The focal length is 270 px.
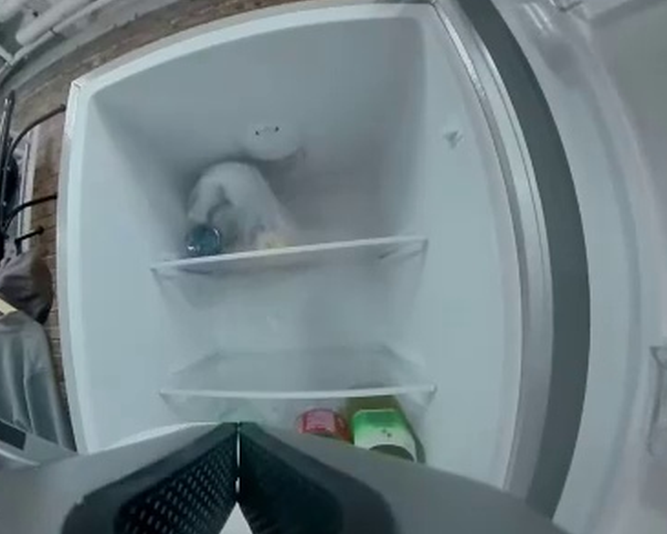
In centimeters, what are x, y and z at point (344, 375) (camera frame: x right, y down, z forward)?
(3.4, 25.2, 63.6)

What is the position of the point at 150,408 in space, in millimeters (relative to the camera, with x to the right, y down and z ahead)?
(-259, 213, 314)

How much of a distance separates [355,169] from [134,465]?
0.625 meters

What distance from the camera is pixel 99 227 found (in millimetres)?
256

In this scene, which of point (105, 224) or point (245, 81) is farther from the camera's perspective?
point (245, 81)

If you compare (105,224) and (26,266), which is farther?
(26,266)

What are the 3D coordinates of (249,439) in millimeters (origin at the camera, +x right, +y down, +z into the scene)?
(-27, 63, 86)

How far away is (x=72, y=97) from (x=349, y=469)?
1.575 ft

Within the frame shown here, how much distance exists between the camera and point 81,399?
0.196 m

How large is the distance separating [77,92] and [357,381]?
2.464ft

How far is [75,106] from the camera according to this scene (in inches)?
9.17

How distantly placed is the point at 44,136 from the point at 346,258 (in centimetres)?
140.4

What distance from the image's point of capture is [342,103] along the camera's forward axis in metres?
0.397

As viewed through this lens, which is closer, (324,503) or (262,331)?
(324,503)

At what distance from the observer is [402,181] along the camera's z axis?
45.9cm

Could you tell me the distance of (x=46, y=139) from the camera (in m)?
0.747

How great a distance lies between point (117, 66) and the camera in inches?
9.53

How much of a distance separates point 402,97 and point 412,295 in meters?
0.296

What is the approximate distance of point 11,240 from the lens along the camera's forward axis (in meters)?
0.357

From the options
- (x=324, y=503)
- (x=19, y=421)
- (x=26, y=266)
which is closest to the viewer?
(x=324, y=503)

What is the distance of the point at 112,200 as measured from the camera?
0.283m

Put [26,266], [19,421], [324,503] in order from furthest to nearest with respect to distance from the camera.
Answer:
1. [26,266]
2. [19,421]
3. [324,503]
